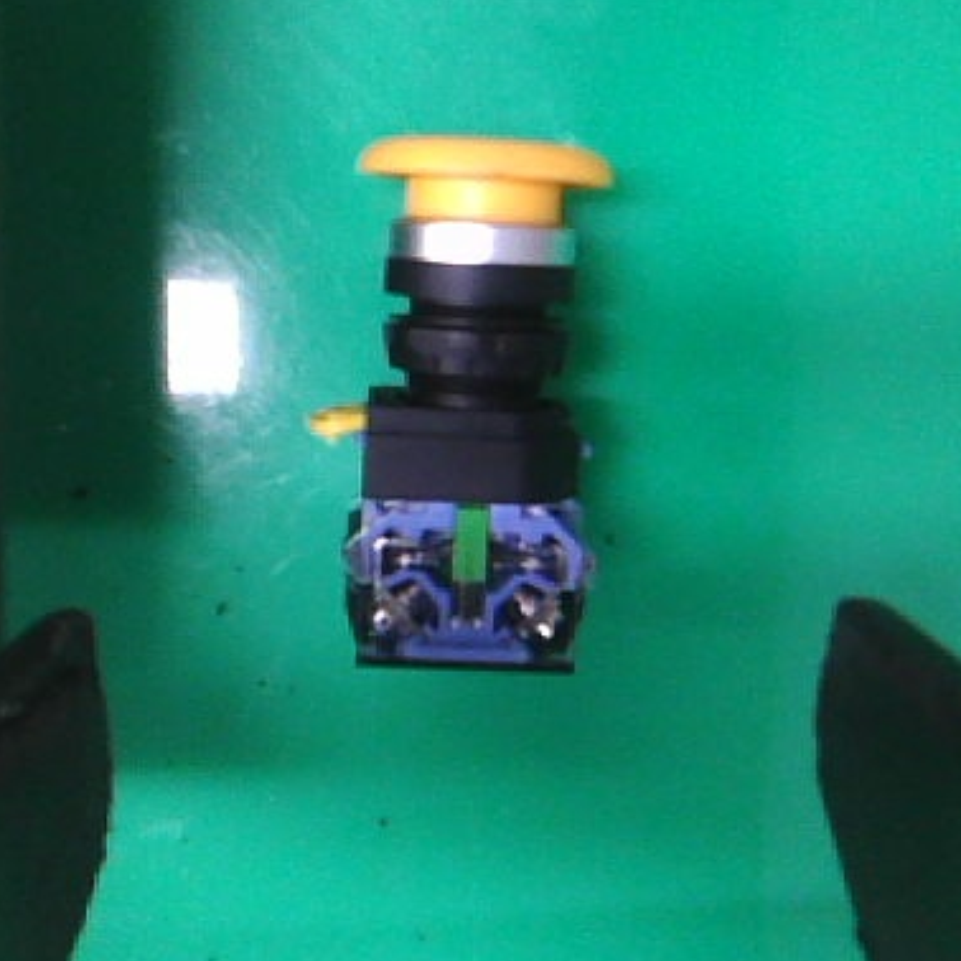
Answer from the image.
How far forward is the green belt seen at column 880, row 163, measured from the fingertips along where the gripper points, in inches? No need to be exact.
5 inches forward.
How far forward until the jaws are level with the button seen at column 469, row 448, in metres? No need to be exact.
Around 0.07 metres to go.
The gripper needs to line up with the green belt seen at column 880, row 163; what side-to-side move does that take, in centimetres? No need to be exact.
That's 7 centimetres to the right.
